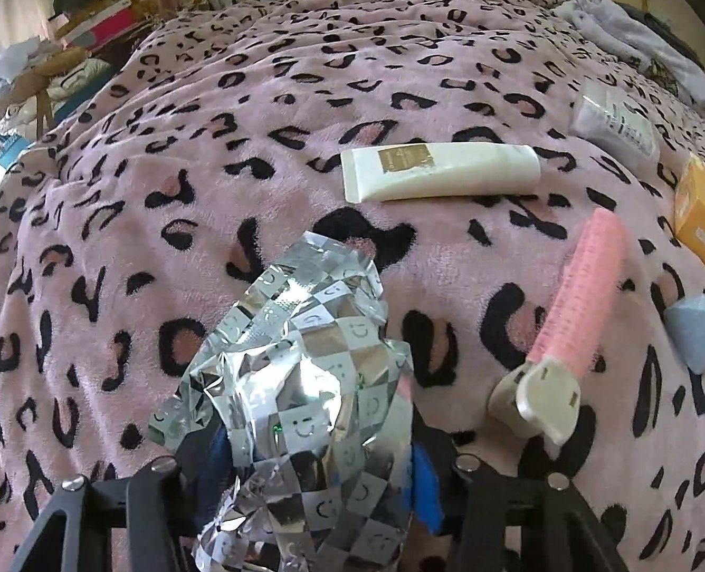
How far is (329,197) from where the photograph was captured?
16.1 centimetres

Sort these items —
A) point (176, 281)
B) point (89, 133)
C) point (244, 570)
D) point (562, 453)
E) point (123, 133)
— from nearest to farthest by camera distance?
point (244, 570)
point (562, 453)
point (176, 281)
point (123, 133)
point (89, 133)

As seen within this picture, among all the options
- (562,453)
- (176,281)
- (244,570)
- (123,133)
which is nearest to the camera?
(244,570)

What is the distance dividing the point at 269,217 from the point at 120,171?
14.3 centimetres

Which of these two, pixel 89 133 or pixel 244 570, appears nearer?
pixel 244 570

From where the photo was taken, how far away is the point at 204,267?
0.478 ft

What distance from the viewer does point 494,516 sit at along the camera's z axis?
0.053 m

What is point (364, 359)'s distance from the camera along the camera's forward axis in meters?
0.096

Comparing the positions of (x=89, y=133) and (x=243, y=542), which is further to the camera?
(x=89, y=133)

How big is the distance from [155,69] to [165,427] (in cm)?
51.2

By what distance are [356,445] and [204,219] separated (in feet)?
0.453

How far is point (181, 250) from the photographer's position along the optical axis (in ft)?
0.495

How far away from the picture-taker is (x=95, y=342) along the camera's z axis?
0.131 m

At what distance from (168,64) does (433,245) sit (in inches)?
20.18

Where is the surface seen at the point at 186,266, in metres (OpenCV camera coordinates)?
(-0.082, -0.011, 0.146)

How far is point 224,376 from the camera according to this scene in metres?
0.098

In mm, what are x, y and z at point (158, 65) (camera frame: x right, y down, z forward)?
(-283, -356, 349)

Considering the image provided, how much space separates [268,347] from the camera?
97 mm

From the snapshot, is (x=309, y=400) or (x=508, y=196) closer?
(x=309, y=400)

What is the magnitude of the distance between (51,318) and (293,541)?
199mm

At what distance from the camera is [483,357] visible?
0.387 feet

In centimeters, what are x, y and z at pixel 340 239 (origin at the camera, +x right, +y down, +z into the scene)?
(-0.6, -2.1, 14.8)
